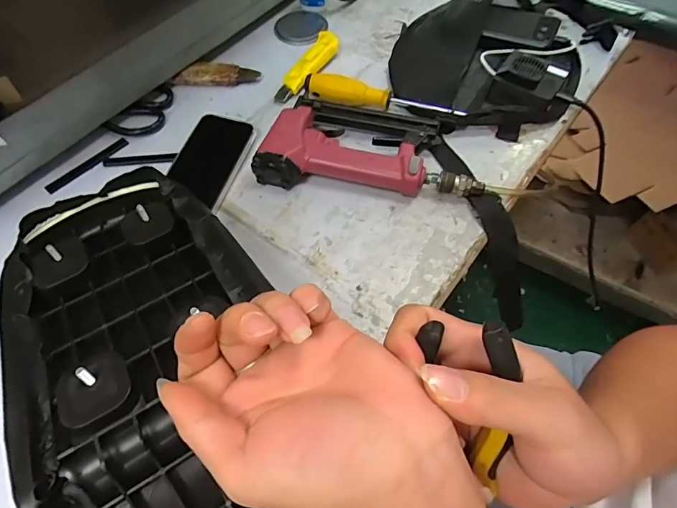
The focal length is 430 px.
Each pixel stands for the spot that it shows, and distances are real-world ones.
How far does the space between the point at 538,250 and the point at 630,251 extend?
255 mm

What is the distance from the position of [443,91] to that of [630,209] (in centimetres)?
92.4

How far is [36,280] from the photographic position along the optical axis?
0.36 m

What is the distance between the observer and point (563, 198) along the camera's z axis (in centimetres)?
118.0

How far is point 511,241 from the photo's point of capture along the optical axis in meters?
0.48

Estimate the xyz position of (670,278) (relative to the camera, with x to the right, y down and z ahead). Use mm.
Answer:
(878, 64, 1180)

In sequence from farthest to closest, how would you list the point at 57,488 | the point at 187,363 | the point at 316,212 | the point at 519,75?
the point at 519,75 → the point at 316,212 → the point at 57,488 → the point at 187,363

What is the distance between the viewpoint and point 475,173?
1.694 feet

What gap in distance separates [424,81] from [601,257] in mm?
879

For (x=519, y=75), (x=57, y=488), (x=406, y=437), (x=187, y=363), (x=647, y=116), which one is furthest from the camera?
(x=647, y=116)

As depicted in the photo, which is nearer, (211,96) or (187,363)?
(187,363)

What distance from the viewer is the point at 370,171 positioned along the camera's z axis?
0.49 m

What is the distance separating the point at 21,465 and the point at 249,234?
0.28 m

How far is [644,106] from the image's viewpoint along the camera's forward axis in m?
1.14

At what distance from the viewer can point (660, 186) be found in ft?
3.42

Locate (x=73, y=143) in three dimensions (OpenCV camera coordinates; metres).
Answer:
(-0.333, -0.139, 0.535)

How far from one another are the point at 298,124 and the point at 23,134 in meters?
0.30

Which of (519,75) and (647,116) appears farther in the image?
(647,116)

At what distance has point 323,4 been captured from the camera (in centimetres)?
68.0

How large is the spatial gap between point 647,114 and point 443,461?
1269mm

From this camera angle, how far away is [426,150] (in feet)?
1.76

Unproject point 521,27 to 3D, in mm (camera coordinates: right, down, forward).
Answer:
(253, -313, 609)

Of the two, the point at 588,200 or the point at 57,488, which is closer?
the point at 57,488
